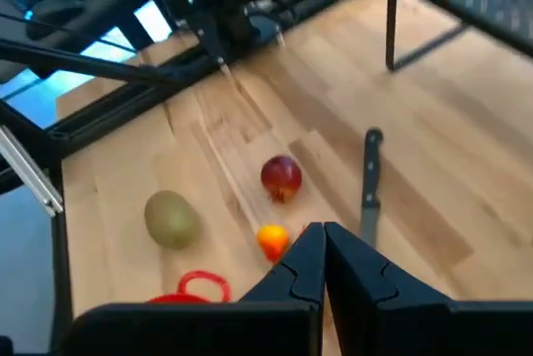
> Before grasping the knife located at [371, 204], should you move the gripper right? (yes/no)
Yes
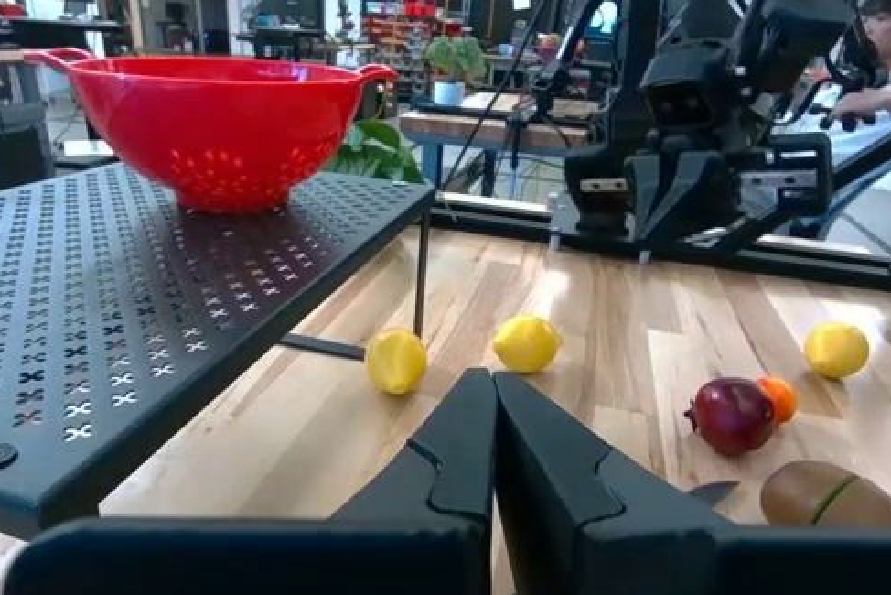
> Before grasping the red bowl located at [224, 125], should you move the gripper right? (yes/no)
No
